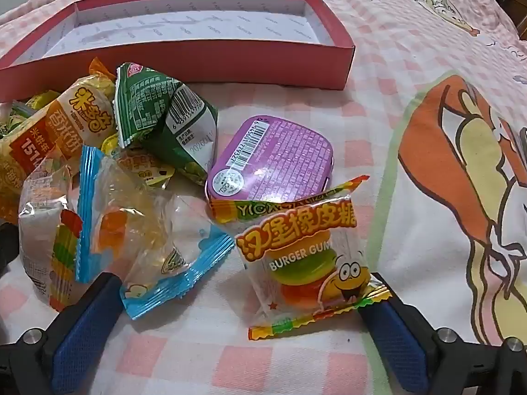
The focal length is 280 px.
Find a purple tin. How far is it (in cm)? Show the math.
Pixel: (275, 158)
Opposite edges: (219, 156), (332, 161)
Size in pixels = √((332 - 219)² + (161 - 156)²) = 113 px
Real size ≈ 5.1 cm
Distance = focal length × real size / size in pixels = 280 × 5.1 / 113 = 12.6 cm
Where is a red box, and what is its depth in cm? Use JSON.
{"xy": [173, 23], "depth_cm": 23.9}
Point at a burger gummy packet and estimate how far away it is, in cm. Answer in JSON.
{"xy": [301, 250], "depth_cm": 8.0}
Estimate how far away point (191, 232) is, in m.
0.112
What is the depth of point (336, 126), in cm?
14.9
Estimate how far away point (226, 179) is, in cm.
11.4
